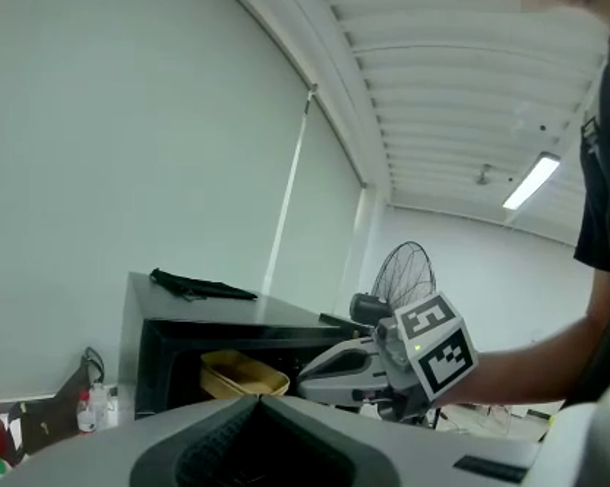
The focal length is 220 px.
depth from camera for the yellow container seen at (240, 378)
395 mm.
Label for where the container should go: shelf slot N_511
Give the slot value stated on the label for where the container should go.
Shelf slot N_511
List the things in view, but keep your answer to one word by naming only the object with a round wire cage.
Fan
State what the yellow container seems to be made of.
The yellow container seems to be made of plastic.
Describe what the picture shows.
A person holds a gripper with black-and-white square markers next to a dark, open-fronted box with a yellow container inside, in a white room with a fan in the background.
